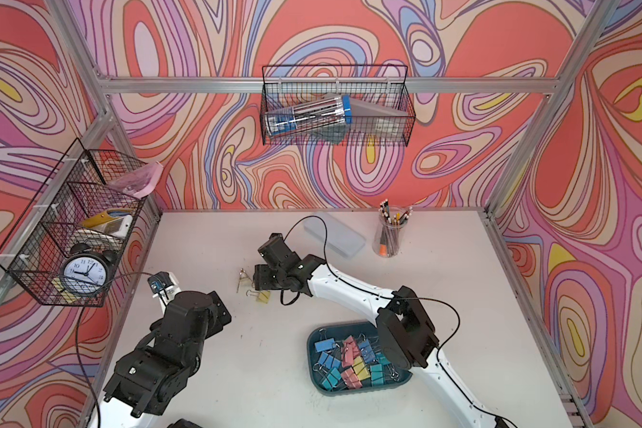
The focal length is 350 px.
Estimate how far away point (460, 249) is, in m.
1.121
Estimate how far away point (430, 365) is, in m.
0.633
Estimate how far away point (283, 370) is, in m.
0.879
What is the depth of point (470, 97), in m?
0.971
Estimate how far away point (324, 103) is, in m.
0.817
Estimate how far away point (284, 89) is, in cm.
90.2
